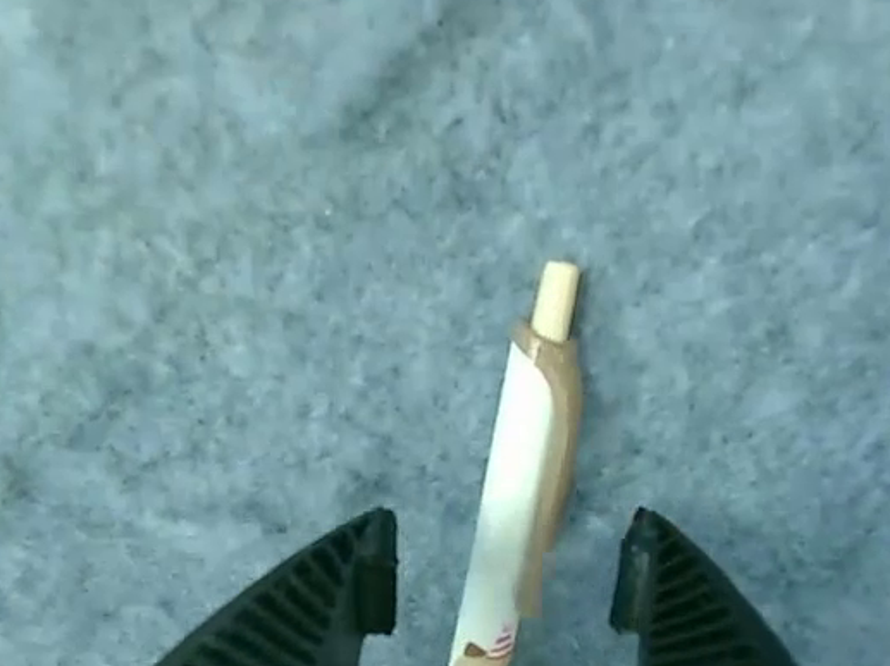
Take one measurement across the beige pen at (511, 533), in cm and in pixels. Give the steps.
Actual span ≈ 1.4 cm
Endpoints: (475, 527), (553, 542)
Span in the image = √((553 − 475)² + (542 − 527)²) = 79 px
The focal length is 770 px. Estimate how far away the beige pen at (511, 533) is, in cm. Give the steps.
Distance = focal length × actual span / span in the image = 770 × 1.4 / 79 = 13.6 cm
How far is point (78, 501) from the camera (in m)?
0.141
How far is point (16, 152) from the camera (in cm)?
11.9
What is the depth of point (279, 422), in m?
0.133
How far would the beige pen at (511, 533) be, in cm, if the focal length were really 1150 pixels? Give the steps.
Distance = focal length × actual span / span in the image = 1150 × 1.4 / 79 = 20.4 cm
